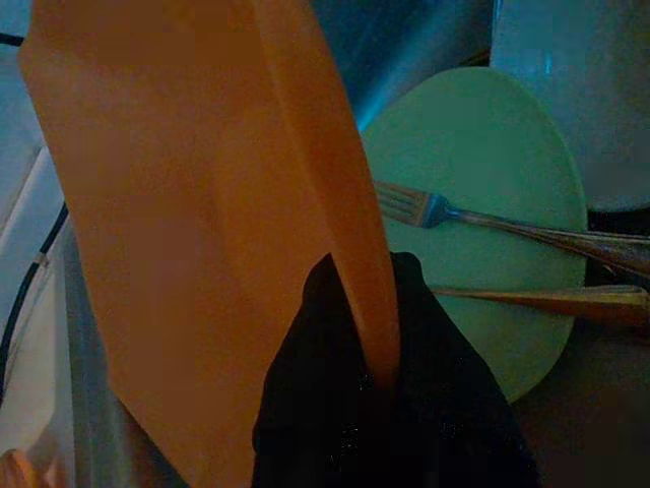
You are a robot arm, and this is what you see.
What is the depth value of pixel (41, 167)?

Approx. 34cm

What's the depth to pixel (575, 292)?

Approx. 19cm

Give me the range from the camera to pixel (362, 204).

Approx. 6cm

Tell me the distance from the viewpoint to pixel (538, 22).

Approx. 22cm

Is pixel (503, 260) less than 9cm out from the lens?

Nope

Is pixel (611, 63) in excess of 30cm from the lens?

Nope

